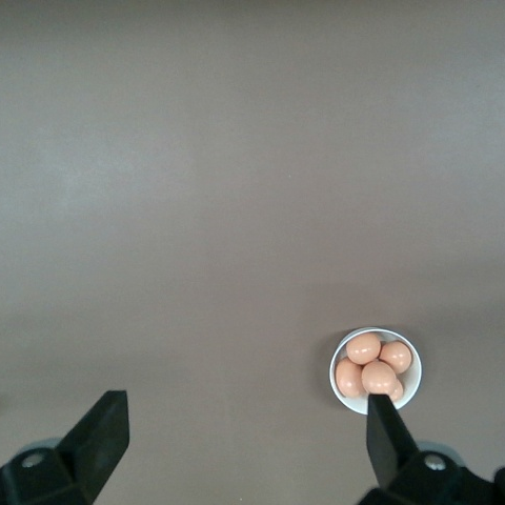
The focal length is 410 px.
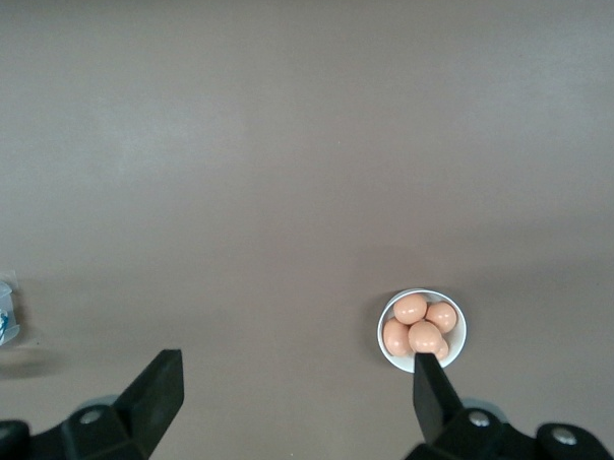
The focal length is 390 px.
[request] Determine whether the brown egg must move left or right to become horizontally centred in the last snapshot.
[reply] left
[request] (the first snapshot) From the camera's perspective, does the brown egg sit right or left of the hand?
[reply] right
